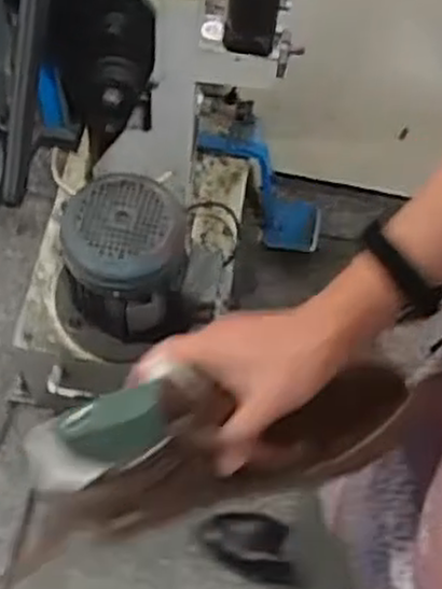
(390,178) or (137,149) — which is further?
(390,178)

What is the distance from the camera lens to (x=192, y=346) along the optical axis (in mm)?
569

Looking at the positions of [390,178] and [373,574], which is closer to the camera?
[373,574]

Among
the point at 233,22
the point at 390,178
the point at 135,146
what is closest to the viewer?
the point at 233,22

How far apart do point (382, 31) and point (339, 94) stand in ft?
0.449

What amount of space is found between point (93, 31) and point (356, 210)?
80.4cm

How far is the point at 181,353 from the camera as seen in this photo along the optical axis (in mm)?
571

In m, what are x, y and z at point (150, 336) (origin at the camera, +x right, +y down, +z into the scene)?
(-0.102, 0.059, 1.195)

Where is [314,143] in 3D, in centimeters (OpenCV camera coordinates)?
(16.8, -27.2, 147.3)

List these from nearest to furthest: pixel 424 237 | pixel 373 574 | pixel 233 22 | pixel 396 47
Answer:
pixel 424 237, pixel 373 574, pixel 233 22, pixel 396 47

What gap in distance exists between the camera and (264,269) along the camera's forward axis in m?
1.585

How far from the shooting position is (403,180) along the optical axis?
5.138 feet

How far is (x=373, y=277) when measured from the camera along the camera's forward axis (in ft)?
1.740

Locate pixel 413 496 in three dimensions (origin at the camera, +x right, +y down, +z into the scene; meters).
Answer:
(0.148, 0.155, 0.669)

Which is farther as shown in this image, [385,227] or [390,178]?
[390,178]

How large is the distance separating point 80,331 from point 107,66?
41.5cm

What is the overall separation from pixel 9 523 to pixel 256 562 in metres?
0.392

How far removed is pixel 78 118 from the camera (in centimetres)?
112.7

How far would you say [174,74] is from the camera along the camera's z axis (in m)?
0.977

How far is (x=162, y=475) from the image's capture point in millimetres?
573

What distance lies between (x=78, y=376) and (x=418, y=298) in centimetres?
76.7

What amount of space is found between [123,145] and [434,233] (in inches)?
26.99

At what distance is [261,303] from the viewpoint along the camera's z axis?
1597 mm
